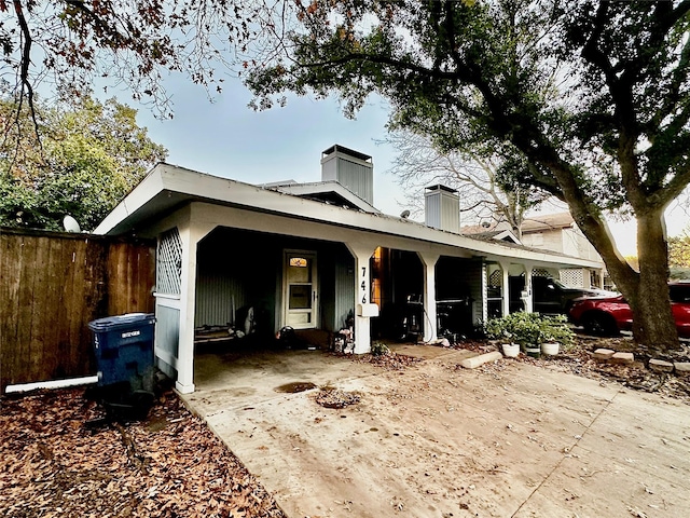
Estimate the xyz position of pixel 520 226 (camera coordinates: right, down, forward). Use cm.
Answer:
(995, -187, 1772)

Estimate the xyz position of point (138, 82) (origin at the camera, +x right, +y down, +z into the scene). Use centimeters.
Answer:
(-292, -249, 441)

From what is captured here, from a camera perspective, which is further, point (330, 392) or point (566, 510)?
point (330, 392)

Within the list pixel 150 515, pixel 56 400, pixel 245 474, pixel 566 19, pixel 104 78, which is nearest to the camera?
pixel 150 515

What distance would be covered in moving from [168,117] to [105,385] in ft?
12.1

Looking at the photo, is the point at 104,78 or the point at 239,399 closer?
the point at 239,399

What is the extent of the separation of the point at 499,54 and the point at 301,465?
7704 millimetres

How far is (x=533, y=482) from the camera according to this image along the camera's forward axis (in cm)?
228

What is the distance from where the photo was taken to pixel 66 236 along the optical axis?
4082mm

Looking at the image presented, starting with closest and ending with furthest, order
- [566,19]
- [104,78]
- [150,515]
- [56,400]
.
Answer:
[150,515] < [56,400] < [104,78] < [566,19]

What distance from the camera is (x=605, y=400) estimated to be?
13.5 feet

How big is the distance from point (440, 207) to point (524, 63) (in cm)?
400

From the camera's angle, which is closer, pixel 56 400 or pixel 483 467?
pixel 483 467

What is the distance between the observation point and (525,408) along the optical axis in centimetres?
373

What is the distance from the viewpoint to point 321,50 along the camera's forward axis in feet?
21.0

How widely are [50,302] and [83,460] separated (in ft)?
8.14

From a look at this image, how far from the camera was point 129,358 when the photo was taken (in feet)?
10.9

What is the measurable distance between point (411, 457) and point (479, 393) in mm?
2045

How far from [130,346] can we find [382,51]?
6.80 m

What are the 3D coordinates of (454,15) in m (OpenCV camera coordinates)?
(1.96, -4.36, 5.60)

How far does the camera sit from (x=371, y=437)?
287 centimetres

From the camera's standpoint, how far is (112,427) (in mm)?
2973

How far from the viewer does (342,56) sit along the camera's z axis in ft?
20.9
